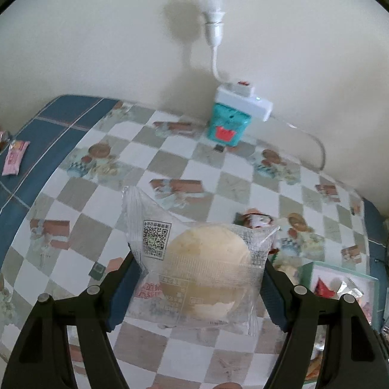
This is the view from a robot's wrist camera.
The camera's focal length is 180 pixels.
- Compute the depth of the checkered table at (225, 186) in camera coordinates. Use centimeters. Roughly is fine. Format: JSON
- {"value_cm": 34}
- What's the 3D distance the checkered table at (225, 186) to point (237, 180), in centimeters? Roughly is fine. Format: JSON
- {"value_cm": 3}
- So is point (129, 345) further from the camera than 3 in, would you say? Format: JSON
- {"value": true}
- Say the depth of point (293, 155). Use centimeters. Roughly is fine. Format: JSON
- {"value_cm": 44}
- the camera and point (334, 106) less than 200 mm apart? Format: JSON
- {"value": false}
